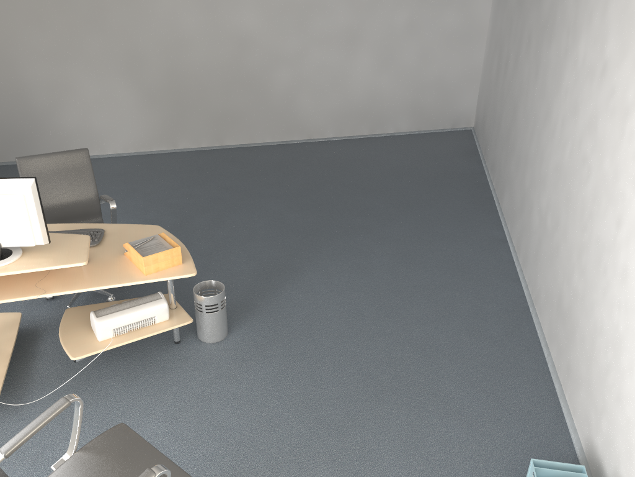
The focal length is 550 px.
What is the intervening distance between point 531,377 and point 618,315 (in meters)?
0.98

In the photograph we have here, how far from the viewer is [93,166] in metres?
6.79

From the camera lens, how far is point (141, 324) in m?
3.37

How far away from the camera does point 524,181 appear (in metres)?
4.81

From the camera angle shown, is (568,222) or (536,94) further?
(536,94)

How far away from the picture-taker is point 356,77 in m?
7.68

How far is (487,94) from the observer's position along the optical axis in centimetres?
743

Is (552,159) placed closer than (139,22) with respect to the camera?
Yes

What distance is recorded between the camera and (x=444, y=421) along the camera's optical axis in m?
3.12

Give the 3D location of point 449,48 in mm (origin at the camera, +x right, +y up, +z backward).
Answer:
(1897, 2727, -7917)

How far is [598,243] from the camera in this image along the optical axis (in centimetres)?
297

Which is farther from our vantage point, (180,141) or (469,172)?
(180,141)

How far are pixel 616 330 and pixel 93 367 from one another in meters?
2.98

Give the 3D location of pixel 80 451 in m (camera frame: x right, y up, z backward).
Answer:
(-0.95, -0.85, -2.21)

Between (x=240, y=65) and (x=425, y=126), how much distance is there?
9.67 feet

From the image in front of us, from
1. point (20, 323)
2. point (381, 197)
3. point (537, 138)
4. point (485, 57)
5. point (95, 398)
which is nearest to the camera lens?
point (95, 398)

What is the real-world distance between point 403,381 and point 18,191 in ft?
7.91

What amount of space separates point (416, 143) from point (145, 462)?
6.49 meters

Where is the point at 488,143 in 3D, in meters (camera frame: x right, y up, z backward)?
(2.17, 1.20, -6.96)

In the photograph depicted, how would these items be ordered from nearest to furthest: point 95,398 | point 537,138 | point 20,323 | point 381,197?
point 95,398, point 20,323, point 537,138, point 381,197

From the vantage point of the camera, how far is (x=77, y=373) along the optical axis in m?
3.16

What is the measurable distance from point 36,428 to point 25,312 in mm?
2246

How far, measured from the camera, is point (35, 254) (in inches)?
116
